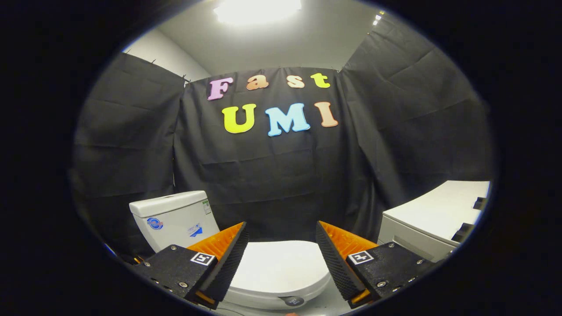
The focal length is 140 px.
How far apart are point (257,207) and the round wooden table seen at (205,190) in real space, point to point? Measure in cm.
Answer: no round wooden table visible
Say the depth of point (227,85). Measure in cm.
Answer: 129.0
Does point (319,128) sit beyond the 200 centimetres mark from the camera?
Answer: no
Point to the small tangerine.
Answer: small tangerine not visible
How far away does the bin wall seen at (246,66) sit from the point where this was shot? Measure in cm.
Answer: no bin wall visible
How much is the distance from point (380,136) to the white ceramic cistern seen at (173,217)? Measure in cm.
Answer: 127.3
